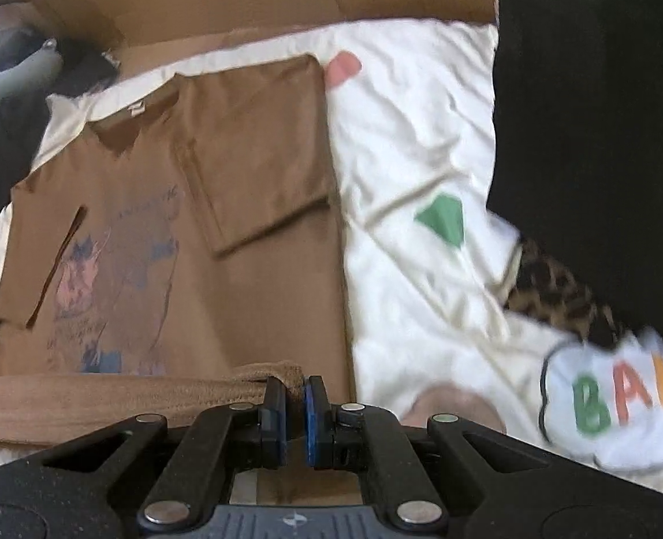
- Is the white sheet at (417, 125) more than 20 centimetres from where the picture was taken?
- yep
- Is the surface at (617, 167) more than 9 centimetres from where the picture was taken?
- yep
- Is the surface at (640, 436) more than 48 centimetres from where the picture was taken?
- nope
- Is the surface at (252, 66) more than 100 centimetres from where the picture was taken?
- nope
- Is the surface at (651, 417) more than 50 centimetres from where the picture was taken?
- nope
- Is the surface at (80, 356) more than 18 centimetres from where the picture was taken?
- yep
